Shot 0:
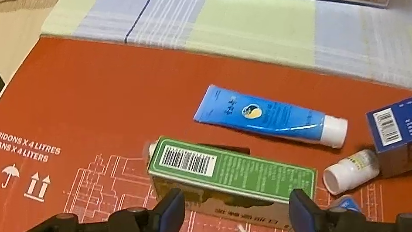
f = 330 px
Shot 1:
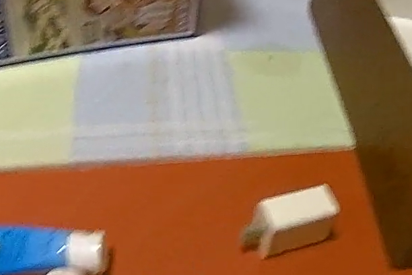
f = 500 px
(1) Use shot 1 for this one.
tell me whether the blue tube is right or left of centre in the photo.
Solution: left
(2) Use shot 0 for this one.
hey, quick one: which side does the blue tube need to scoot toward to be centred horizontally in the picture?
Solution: left
